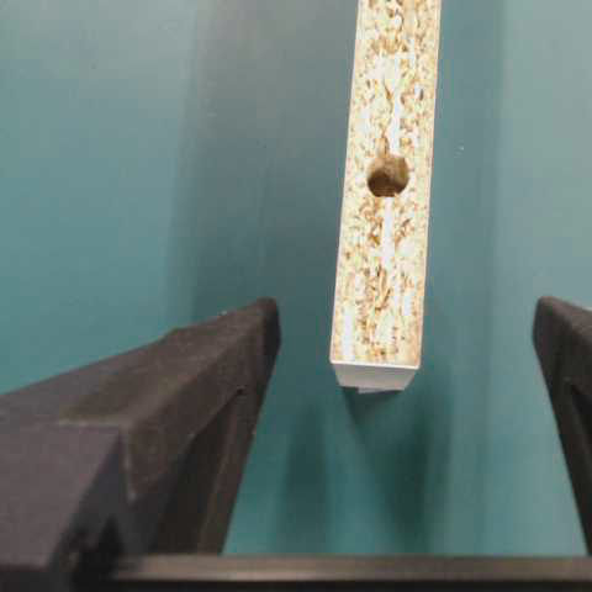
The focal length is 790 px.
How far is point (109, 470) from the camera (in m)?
0.075
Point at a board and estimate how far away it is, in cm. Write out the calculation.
Pixel: (389, 247)
Edges: (343, 192), (429, 198)
Span in pixels = √((429 − 343)² + (198 − 192)²) = 86 px
True span ≈ 1.5 cm
Distance from the camera = focal length × true span ÷ span in pixels = 790 × 1.5 ÷ 86 = 13.8 cm
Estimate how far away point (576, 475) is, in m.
0.136
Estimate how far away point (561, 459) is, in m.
0.180
